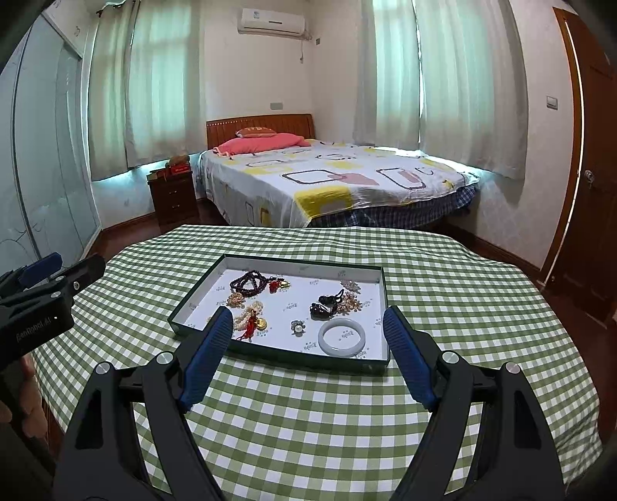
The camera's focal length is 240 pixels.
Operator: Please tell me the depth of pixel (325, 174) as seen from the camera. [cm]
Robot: Roughly 99.9 centimeters from the viewpoint.
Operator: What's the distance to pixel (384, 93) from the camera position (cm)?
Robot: Pixel (384, 93) sits about 168.3 centimeters away.
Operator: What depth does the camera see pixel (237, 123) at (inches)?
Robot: That's 92.3 inches.
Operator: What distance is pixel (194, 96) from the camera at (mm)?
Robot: Depth: 1889 millimeters.
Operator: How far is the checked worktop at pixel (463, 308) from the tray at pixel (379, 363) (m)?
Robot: Estimated: 0.228 meters.
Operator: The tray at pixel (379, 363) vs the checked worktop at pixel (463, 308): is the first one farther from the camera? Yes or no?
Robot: no
